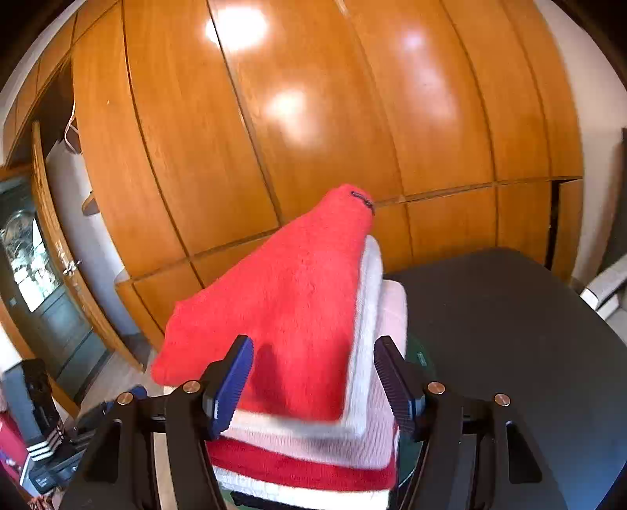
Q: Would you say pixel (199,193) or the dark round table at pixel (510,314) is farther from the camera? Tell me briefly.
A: Pixel (199,193) is more distant.
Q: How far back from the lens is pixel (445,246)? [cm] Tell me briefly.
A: Approximately 72.9 cm.
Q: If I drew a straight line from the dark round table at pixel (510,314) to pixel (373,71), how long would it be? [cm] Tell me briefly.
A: Best guess: 69.4 cm.
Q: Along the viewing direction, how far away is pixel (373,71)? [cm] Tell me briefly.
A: Its depth is about 46.7 cm.
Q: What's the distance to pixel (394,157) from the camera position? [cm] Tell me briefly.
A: It's 59.5 cm away.
